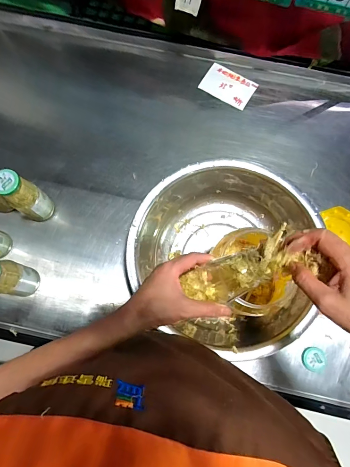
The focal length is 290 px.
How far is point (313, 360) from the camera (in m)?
0.63
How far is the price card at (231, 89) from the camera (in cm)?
77.0
